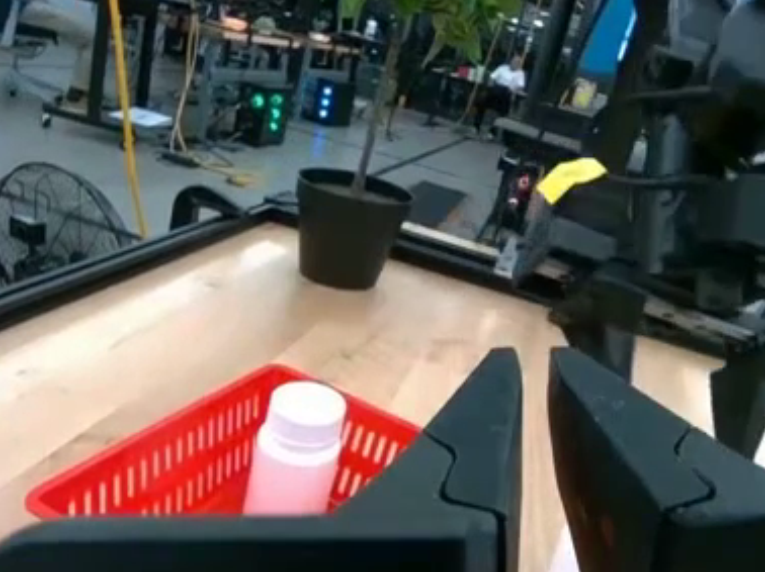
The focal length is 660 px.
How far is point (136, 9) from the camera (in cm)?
383.8
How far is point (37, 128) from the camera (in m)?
3.900
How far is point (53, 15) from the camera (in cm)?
446.1
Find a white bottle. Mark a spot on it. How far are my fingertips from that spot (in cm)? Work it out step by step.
Where the fingertips would meet: pixel (529, 368), depth ≈ 11.0 cm
White bottle: pixel (298, 437), depth ≈ 29.8 cm
Ahead = object depth − fingertip depth = 29.8 − 11.0 = 18.8 cm
Right of the fingertips ≈ -8.8 cm
Down from the fingertips ≈ 6.5 cm
Distance = √(ahead² + right² + down²) = √(18.8² + (-8.8)² + 6.5²) = 21.8 cm
